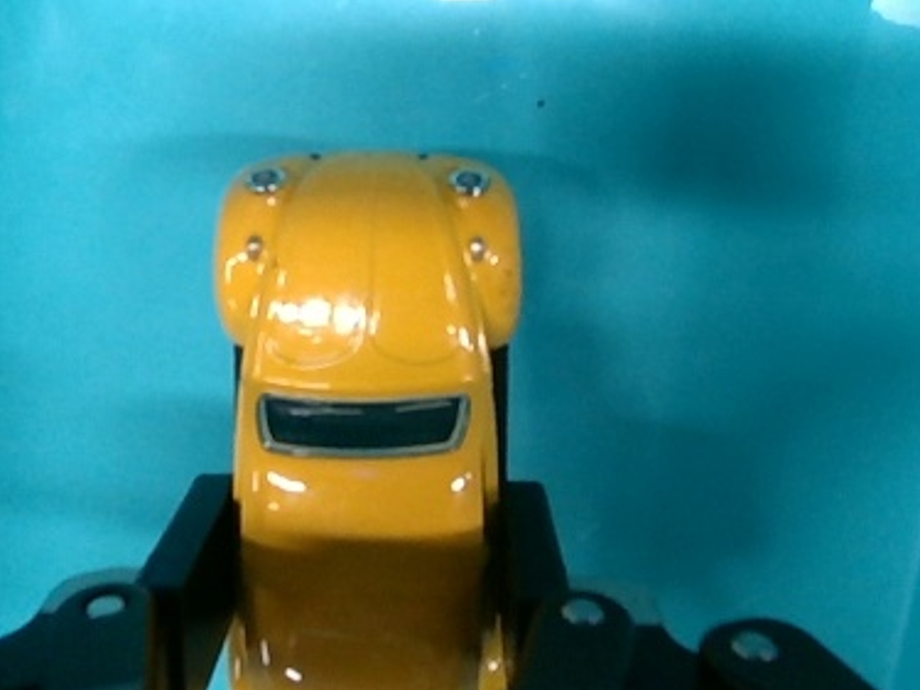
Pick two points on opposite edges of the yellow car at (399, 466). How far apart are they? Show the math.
Real size ≈ 3.8 cm
Opposite edges: (234, 466), (499, 466)
Apparent size = 499 - 234 = 265 px
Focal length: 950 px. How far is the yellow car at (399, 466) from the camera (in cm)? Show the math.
Distance from the camera = focal length × real size / apparent size = 950 × 3.8 / 265 = 13.6 cm
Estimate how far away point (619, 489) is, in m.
0.200
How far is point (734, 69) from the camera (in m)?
0.182
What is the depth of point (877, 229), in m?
0.185
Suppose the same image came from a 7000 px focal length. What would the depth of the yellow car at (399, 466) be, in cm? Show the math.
Distance from the camera = focal length × real size / apparent size = 7000 × 3.8 / 265 = 100.4 cm
